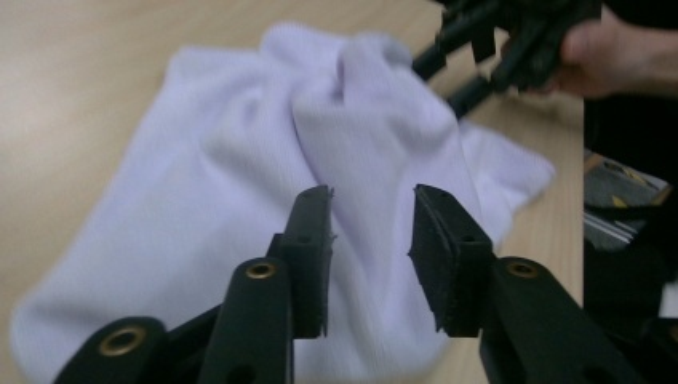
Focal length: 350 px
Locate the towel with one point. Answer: (240, 160)
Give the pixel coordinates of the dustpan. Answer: No dustpan in view
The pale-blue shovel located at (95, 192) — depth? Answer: Not in view
